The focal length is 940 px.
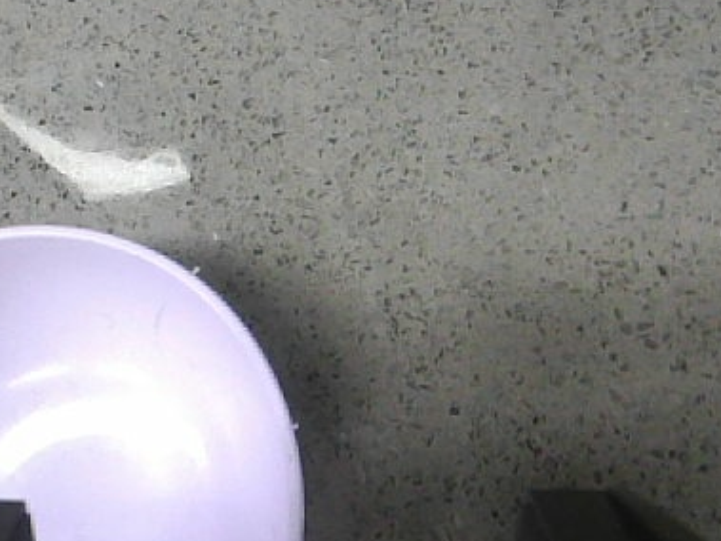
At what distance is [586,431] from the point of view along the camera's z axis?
0.826 ft

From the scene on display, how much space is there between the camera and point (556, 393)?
0.256 meters

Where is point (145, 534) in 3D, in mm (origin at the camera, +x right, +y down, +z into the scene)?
(-55, 67, 235)

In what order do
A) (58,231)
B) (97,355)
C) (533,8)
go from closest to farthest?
(58,231), (97,355), (533,8)

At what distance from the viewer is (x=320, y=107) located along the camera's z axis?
0.293 meters

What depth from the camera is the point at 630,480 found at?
0.246 metres

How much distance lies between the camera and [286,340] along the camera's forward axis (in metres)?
0.267

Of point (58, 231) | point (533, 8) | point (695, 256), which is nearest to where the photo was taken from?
point (58, 231)

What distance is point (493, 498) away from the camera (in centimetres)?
24.7

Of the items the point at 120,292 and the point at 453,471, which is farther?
the point at 453,471

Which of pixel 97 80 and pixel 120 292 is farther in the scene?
pixel 97 80

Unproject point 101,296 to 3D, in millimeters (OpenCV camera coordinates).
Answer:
(-64, 6, 231)

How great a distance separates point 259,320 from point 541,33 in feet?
0.399

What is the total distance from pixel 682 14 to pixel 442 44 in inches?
2.72

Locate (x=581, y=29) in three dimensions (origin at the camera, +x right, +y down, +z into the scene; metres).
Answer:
(0.065, -0.072, 0.294)

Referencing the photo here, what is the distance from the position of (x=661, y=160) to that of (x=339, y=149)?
91mm

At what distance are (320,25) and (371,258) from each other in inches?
3.20

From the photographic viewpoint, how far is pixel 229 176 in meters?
0.287

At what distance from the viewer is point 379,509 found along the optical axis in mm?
248

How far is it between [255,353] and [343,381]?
60 millimetres

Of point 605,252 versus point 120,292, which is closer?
point 120,292

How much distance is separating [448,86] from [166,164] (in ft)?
0.292

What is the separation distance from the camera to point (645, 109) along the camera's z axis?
283mm
